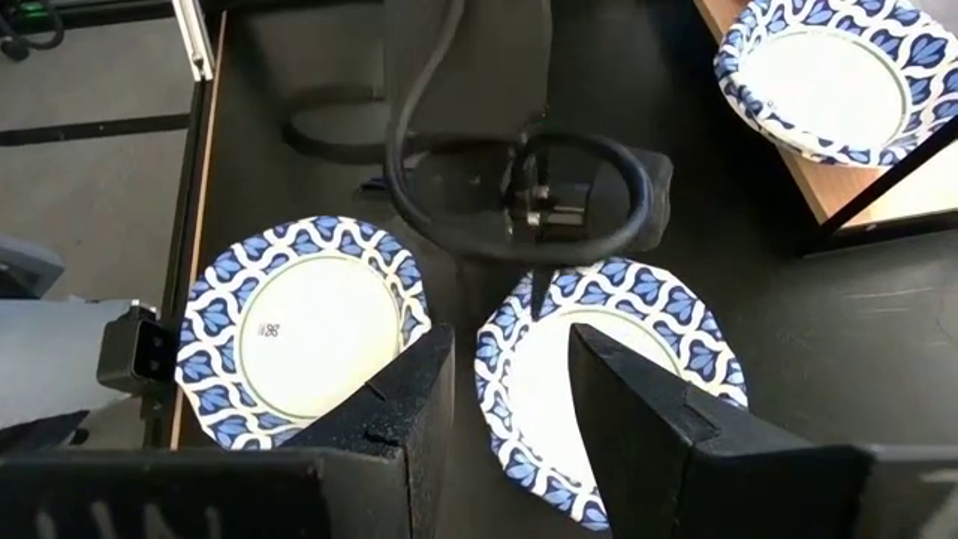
1. Is the target, the white blue-rimmed bowl at (x=620, y=291), left or right of where the fingers are?
Right.
2. Work out how far left or right the shelf board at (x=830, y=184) is from the claw.
Right by 276 mm.
3. Tell me how much farther the gripper must advance to line up with the white blue-rimmed bowl at (x=620, y=291).
254 mm.
4. How far ahead of your fingertips is the shelf board, counting only the way the gripper faces?
297 mm.
